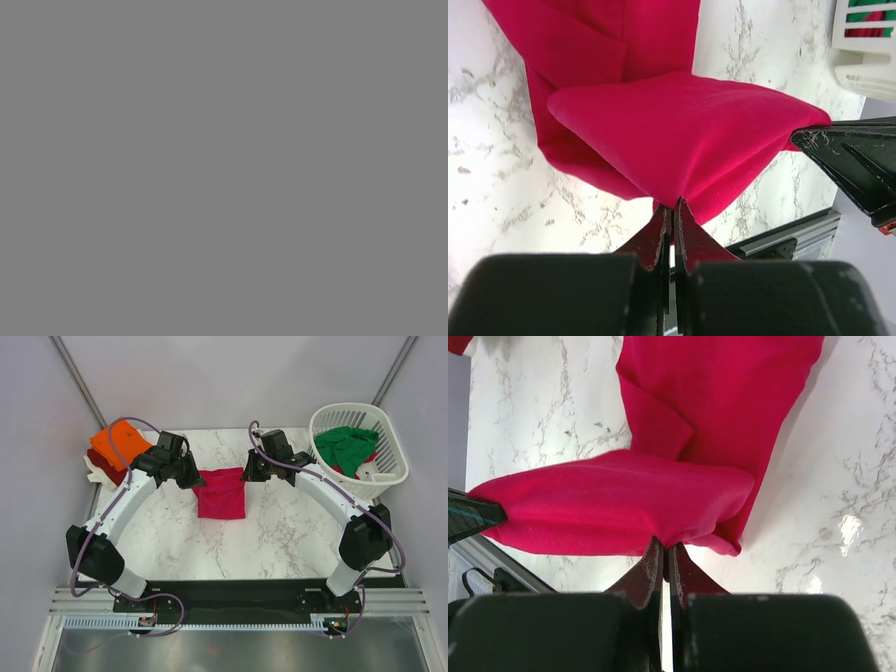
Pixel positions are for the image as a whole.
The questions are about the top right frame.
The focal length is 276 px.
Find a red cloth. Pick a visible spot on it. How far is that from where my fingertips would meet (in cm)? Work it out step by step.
Where the fingertips would meet: pixel (672, 203), depth ≈ 14.9 cm
Red cloth: pixel (672, 133), depth ≈ 16.5 cm
Ahead = object depth - fingertip depth = 16.5 - 14.9 = 1.6 cm
Right of the fingertips ≈ -0.1 cm
Down from the fingertips ≈ -4.0 cm
Total distance = √(ahead² + right² + down²) = √(1.6² + (-0.1)² + (-4.0)²) = 4.3 cm
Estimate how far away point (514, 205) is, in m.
0.297
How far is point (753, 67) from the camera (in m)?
0.410
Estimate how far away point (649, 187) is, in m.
0.141
